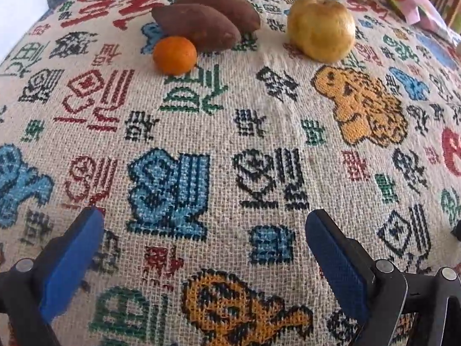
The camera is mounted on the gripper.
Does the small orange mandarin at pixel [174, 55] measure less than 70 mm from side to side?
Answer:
yes
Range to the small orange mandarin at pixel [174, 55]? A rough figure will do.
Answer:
Looks like 18 cm.
